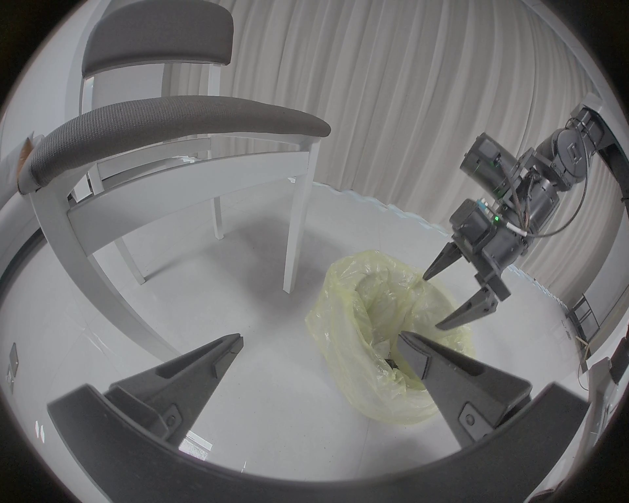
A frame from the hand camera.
Of the pair the surface at (444, 380) and the surface at (208, 348), the one farther out is the surface at (208, 348).
The surface at (225, 359) appears at a camera distance of seven centimetres.
The depth of the surface at (301, 252) is sixty-six centimetres.
Of the surface at (260, 144) and the surface at (313, 403), the more distant from the viewpoint is the surface at (260, 144).
